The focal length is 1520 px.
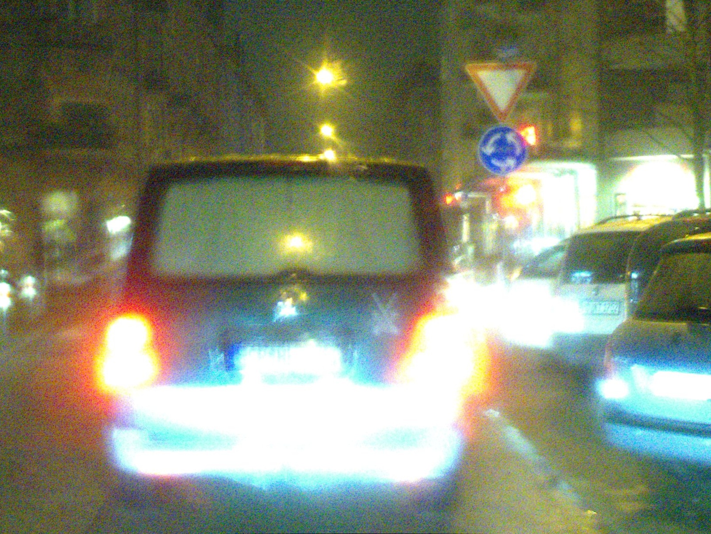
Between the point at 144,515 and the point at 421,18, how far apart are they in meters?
11.6

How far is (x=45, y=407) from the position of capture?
44.7ft

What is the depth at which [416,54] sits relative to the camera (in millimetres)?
18319

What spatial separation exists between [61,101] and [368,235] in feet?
151

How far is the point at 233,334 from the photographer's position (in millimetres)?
7435

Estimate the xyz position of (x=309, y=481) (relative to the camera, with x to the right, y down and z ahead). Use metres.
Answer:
(-0.22, 1.03, 7.38)

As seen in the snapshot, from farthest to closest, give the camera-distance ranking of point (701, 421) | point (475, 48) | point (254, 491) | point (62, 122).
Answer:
point (62, 122)
point (475, 48)
point (701, 421)
point (254, 491)

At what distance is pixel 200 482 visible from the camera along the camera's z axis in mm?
7357

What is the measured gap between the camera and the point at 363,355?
294 inches

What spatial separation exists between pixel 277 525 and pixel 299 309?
1.06 meters

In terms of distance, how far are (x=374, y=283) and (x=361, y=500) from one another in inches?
41.6

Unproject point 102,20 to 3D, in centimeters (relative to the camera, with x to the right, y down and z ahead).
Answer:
(-887, -857, 5329)

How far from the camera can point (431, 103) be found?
18.4 metres

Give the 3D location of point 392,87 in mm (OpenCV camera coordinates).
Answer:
(443, -2136, 18322)

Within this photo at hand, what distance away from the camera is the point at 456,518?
779 centimetres

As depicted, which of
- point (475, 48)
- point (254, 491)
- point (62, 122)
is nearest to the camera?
point (254, 491)

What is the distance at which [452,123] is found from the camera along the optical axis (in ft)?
60.5

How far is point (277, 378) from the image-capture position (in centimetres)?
746

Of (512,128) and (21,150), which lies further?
(21,150)

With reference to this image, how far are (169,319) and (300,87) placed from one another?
1.30 meters

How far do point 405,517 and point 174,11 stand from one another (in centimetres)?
6054

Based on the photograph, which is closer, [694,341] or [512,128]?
[694,341]

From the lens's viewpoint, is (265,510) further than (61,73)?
No
